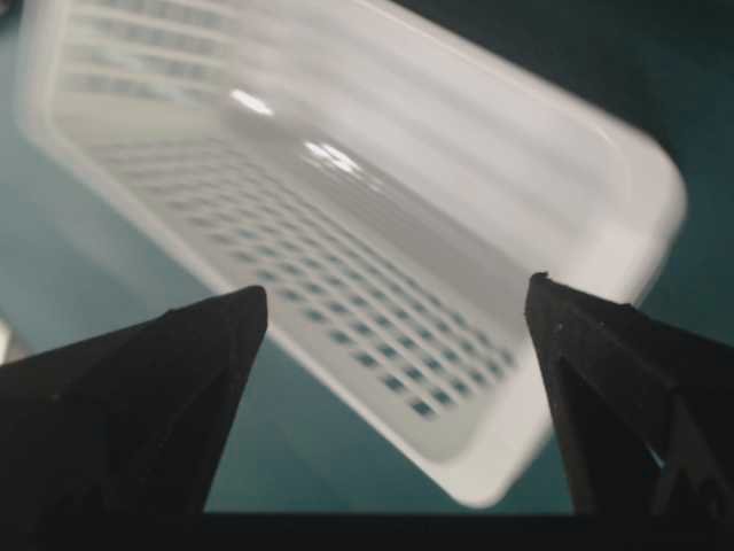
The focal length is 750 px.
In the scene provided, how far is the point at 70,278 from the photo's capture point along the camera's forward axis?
58.2 cm

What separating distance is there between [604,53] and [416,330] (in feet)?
0.492

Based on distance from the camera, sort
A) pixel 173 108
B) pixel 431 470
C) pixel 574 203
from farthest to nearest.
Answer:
1. pixel 173 108
2. pixel 574 203
3. pixel 431 470

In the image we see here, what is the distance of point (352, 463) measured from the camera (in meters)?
0.449

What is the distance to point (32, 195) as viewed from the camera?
0.591 meters

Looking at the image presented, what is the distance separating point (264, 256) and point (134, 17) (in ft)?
0.496

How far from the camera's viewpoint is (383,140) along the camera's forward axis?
39.6 centimetres

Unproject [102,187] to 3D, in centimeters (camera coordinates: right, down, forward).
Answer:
(-12.5, -4.7, 35.8)

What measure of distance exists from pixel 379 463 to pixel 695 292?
0.668 feet

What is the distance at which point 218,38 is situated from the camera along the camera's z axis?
1.416 feet

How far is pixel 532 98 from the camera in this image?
1.138 ft

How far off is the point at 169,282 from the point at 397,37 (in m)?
0.239

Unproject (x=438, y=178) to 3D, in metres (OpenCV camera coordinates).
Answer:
(0.039, -0.055, 0.382)

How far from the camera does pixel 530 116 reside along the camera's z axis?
0.349 meters

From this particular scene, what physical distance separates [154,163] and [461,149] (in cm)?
15.9

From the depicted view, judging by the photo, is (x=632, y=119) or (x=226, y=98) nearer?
(x=632, y=119)

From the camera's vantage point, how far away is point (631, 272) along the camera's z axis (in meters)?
0.227

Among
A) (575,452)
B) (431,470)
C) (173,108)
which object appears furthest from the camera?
(173,108)

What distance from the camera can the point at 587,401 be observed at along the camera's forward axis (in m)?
0.136

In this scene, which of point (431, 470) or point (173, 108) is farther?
point (173, 108)

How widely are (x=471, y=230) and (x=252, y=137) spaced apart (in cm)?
15.3

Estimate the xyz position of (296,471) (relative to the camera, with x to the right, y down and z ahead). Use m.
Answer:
(-0.042, 0.118, 0.476)
